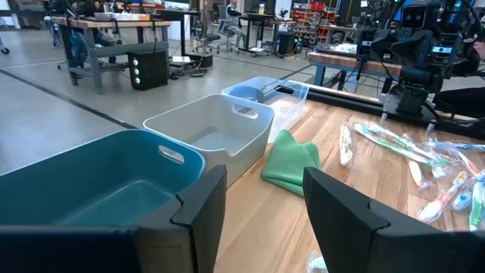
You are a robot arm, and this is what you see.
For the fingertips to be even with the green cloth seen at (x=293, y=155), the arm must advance 28.8 cm.
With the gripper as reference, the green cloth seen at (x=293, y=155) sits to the right.
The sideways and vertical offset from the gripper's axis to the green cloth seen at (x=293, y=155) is 7.3 cm right and 11.6 cm down.
